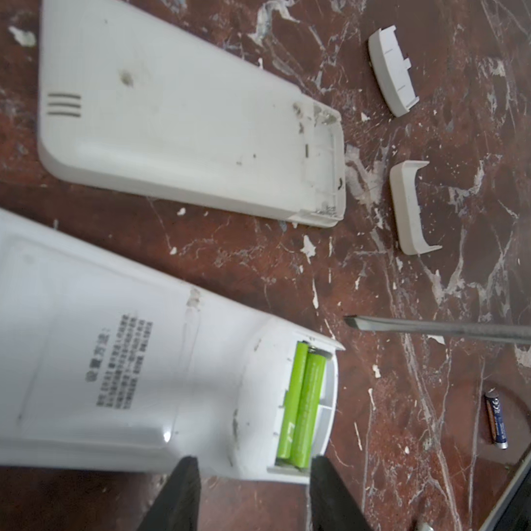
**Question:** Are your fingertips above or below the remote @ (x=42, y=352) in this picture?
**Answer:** In the picture, the fingertips are below the remote @ (x=42, y=352).

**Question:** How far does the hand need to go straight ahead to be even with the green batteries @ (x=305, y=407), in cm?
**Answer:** Approx. 4.0 centimetres.

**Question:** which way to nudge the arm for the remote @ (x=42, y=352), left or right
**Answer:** Left, judging by the image.

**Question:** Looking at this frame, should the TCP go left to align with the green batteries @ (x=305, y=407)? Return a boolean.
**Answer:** False

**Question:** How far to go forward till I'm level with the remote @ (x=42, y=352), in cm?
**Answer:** 0.6 centimetres more.

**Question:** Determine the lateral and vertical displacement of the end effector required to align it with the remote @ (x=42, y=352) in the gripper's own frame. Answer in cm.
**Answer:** You'd move 5.3 centimetres left and 3.7 centimetres up.

